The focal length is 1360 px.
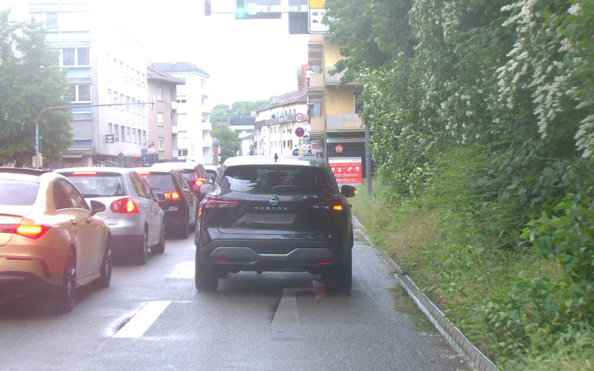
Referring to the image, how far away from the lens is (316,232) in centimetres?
1483

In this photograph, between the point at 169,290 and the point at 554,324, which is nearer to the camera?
the point at 554,324

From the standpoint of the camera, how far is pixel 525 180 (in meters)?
12.0

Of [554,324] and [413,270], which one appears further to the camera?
[413,270]

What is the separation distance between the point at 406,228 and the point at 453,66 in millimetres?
9001

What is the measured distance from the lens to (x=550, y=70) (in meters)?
8.34

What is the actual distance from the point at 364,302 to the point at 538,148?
12.4 ft

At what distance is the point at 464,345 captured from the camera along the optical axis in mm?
11370

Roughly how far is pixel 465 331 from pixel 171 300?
4512 mm

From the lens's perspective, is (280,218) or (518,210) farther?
(280,218)

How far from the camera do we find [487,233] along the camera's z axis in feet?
41.6

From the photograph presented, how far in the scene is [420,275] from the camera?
52.3 ft

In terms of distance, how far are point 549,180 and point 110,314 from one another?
4.93 m

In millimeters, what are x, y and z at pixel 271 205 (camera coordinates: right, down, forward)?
(-275, 212, 14842)

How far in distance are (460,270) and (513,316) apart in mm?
4087

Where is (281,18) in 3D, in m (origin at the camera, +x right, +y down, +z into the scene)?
(-0.59, -6.16, 50.56)

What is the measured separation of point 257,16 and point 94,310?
37.1 meters

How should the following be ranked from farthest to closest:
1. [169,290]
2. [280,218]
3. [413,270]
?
[413,270] → [169,290] → [280,218]

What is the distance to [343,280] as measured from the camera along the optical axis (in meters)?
15.2

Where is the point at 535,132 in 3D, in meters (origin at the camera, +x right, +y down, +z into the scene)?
(2.04, -0.44, 11.60)

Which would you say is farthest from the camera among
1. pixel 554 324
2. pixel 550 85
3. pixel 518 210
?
pixel 518 210

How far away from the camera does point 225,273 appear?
14.9 meters

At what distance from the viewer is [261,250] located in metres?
14.8
